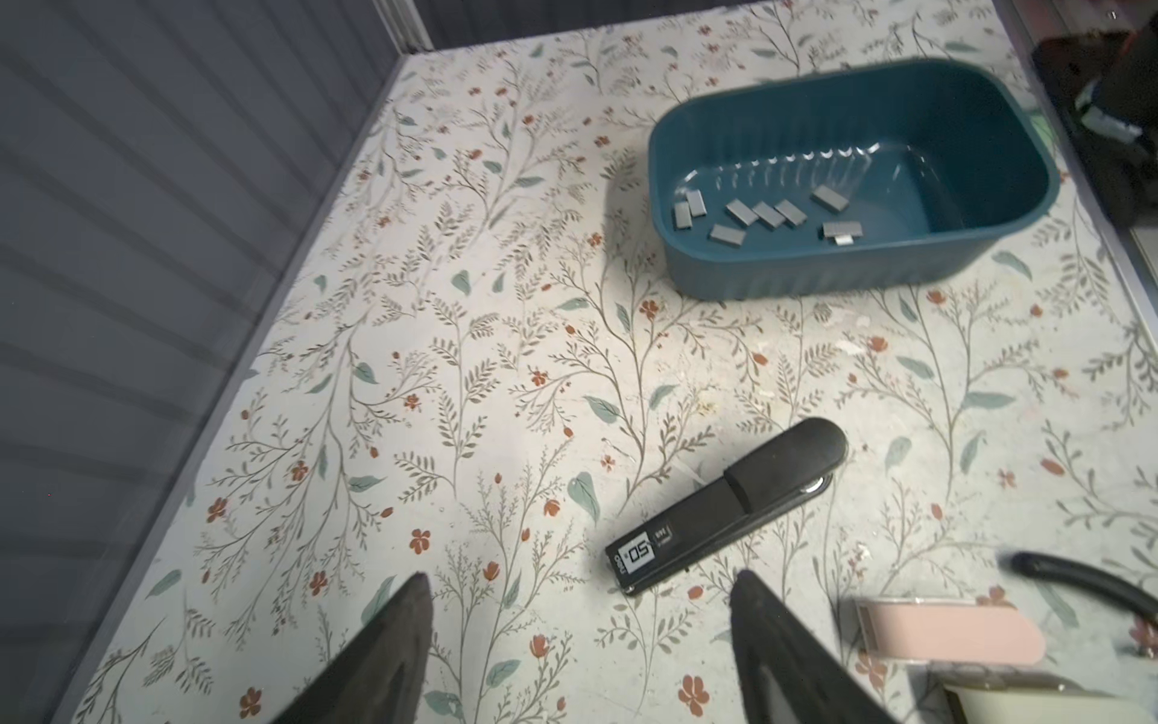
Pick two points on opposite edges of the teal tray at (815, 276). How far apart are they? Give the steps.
Real span ≈ 16.8 cm
Edge pixels: (834, 72), (870, 288)
Apparent span = √((870 - 834)² + (288 - 72)²) = 219 px
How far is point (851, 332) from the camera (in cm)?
29.8
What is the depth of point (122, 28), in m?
0.338
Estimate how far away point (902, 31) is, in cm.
41.9
